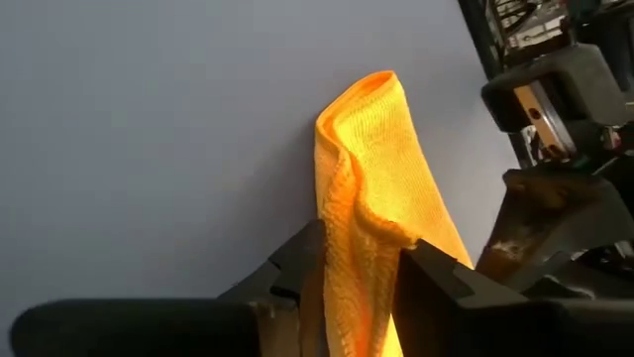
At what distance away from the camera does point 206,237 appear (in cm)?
12.3

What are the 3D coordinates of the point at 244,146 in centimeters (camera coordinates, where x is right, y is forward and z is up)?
(-3.2, 13.8, 1.4)

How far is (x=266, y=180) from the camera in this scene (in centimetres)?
14.4

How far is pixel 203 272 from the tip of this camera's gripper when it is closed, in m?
0.057

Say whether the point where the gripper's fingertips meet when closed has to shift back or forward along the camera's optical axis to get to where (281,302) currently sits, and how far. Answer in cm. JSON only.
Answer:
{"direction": "back", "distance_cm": 5.5}

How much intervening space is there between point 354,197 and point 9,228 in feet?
0.327

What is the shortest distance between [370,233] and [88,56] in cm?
10.7

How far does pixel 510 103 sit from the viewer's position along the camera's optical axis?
15.5 cm

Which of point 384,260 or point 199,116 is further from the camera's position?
point 199,116

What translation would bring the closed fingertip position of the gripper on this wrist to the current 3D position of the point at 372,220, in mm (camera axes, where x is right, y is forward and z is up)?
(6, -11, 6)

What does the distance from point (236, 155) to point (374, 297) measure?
0.079 meters

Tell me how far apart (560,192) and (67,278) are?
0.199 meters

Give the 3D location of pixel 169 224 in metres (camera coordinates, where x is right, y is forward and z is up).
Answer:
(-0.053, 0.115, -0.016)

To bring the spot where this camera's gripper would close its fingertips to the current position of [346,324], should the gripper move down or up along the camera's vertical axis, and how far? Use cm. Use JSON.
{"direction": "down", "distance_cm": 2.8}

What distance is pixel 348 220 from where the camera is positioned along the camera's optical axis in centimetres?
10.7

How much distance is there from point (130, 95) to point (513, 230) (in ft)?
0.590

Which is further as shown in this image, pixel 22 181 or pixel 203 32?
pixel 203 32

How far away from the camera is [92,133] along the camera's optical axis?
0.102 meters

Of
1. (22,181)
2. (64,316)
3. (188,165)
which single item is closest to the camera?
(64,316)

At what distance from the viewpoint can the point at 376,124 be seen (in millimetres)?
165

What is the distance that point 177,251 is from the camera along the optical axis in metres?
0.115

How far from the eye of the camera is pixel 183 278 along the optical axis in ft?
0.377

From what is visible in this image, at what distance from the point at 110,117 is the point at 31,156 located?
0.024 m

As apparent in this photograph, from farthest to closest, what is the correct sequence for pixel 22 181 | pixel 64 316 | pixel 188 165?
pixel 188 165, pixel 22 181, pixel 64 316

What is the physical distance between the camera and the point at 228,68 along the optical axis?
0.138 m

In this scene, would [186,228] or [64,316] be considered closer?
[64,316]

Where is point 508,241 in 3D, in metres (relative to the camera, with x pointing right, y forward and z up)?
(0.095, 0.158, -0.030)
